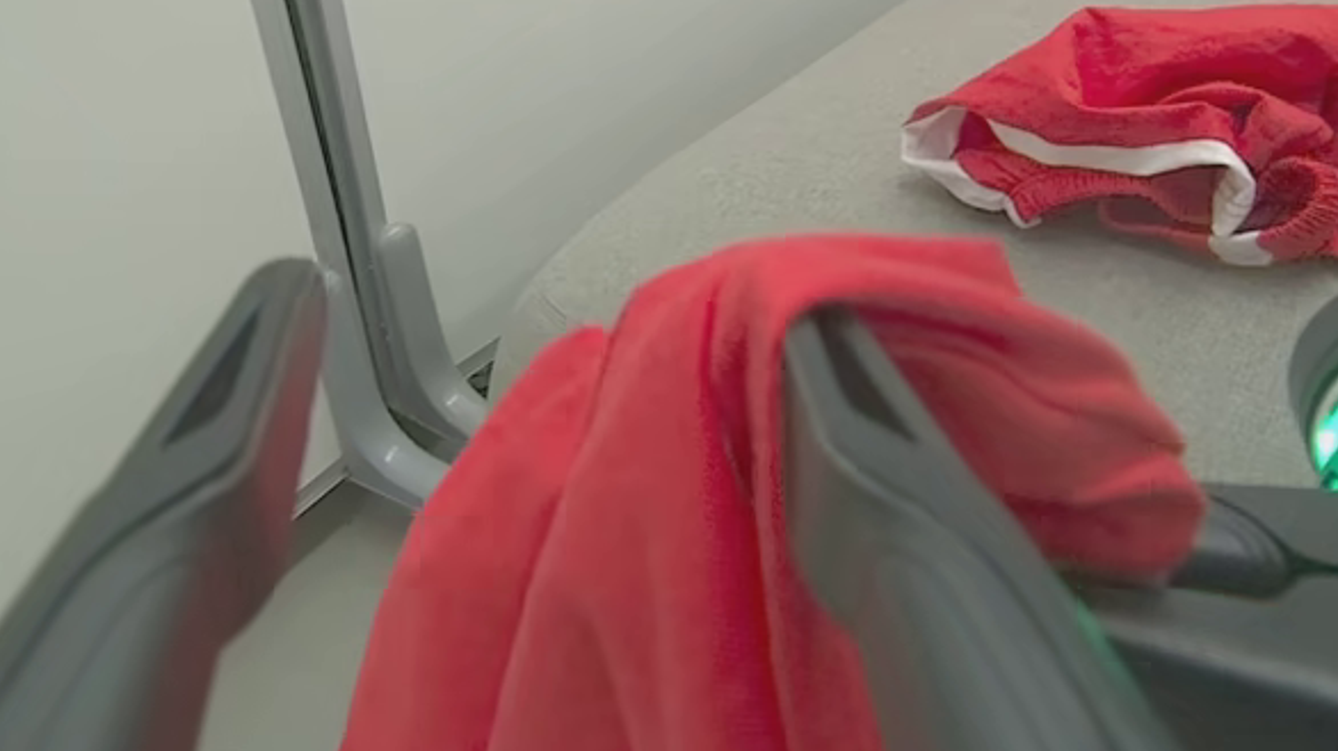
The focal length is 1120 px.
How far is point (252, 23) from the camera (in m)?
0.74
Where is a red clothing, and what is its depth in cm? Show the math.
Position in the image: (1252, 131)
Endpoints: (1189, 10), (1189, 245)
Span in pixels = 245 - 10 = 235 px
Actual span ≈ 10.3 cm
Depth = focal length × actual span / span in pixels = 1120 × 10.3 / 235 = 49.1 cm
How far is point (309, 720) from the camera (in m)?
0.75
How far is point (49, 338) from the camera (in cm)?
67.4
